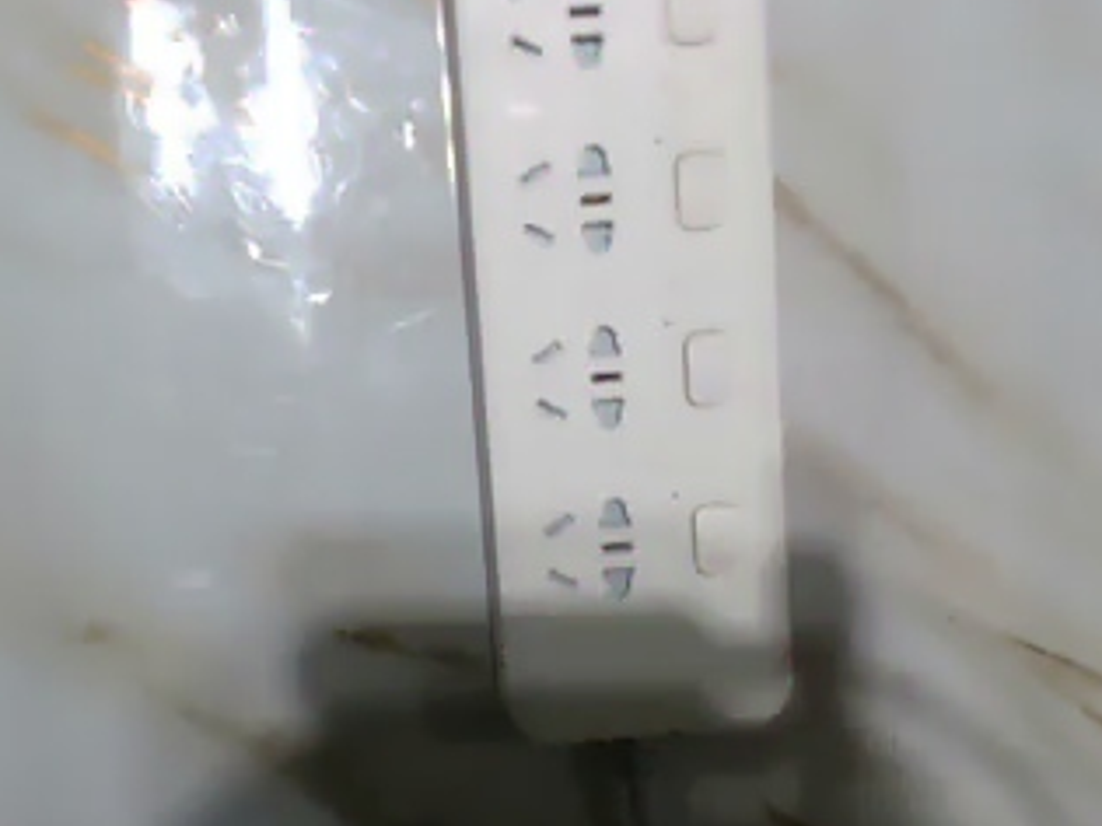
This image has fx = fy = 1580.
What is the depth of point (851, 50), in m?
0.408
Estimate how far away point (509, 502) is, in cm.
39.3
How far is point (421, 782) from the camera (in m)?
0.430
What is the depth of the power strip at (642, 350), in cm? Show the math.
True span ≈ 7.4 cm
Endpoints: (476, 358), (773, 344)
Apparent span = sqrt((773 - 476)^2 + (358 - 344)^2) = 297 px
Distance from the camera = focal length * true span / apparent span = 1580 * 7.4 / 297 = 39.4 cm
